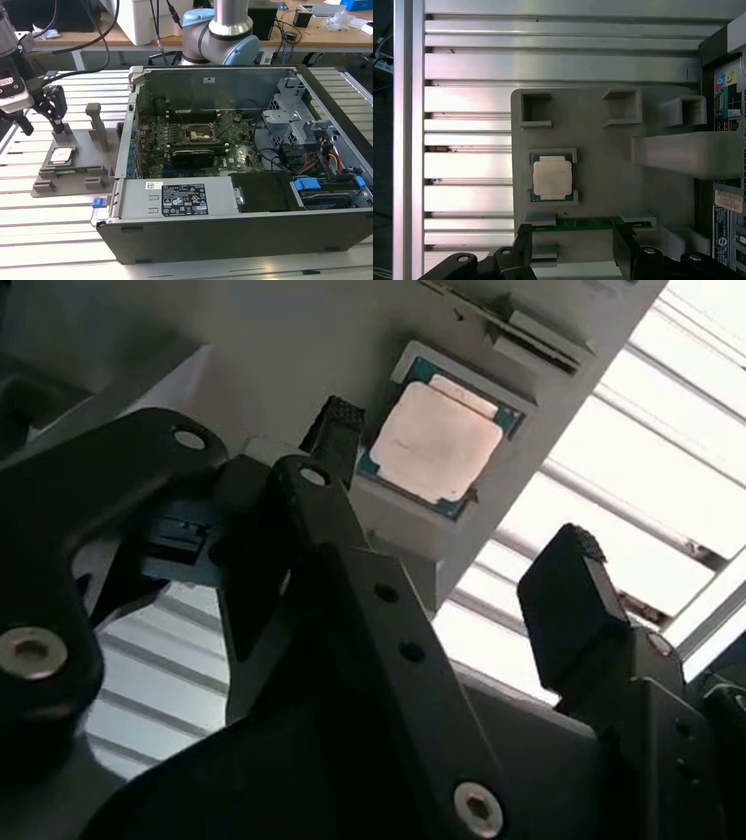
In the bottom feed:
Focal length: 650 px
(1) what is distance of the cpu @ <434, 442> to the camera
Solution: approx. 25.3 cm
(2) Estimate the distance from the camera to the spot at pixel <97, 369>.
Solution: approx. 26.2 cm
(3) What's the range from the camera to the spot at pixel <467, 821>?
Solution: approx. 6.3 cm
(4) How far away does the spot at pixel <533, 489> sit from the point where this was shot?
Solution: approx. 28.3 cm
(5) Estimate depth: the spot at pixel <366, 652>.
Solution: approx. 7.8 cm
